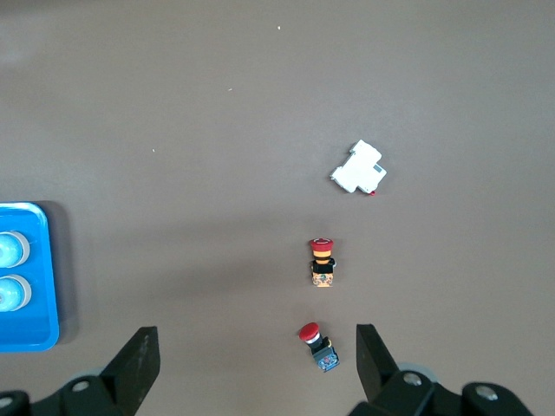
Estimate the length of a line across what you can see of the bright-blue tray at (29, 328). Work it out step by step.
True size ≈ 26.4 cm
Edges: (29, 203), (29, 351)
Apparent size = 351 - 203 = 148 px
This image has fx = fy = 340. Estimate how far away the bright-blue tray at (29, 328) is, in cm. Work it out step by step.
Distance = focal length · true size / apparent size = 340 · 26.4 / 148 = 60.6 cm
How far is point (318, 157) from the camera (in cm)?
56.6
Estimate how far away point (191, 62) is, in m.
0.560
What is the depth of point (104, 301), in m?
0.605
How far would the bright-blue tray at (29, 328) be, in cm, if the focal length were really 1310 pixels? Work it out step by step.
Distance = focal length · true size / apparent size = 1310 · 26.4 / 148 = 233.7 cm
